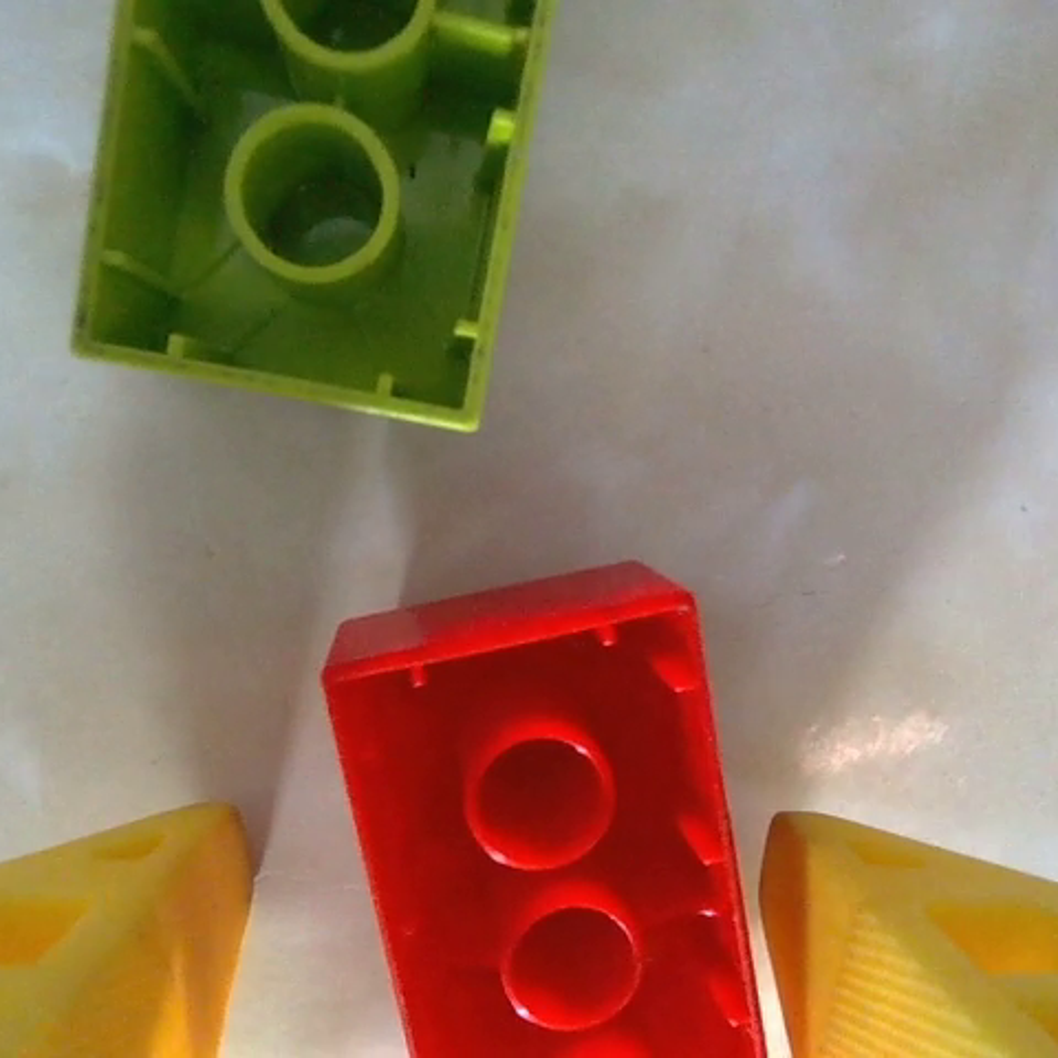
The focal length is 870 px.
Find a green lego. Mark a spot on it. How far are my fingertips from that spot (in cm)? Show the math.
Where the fingertips would meet: pixel (504, 852), depth ≈ 9.4 cm
Green lego: pixel (314, 159), depth ≈ 7.4 cm
Forward = object depth − fingertip depth = 7.4 − 9.4 = -2.0 cm
Right of the fingertips ≈ -1.7 cm
Down from the fingertips ≈ -6.7 cm
Straight-line distance = √(forward² + right² + down²) = √((-2.0)² + (-1.7)² + (-6.7)²) = 7.2 cm
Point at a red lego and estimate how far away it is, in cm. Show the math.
Location: (527, 743)
Edges: (366, 862), (725, 805)
Apparent span = √((725 − 366)² + (862 − 805)²) = 363 px
Physical span ≈ 3.2 cm
Distance from the camera = focal length × physical span ÷ apparent span = 870 × 3.2 ÷ 363 = 7.7 cm
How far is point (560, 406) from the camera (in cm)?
9.2
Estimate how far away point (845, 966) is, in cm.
7.4
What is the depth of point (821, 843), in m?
0.081
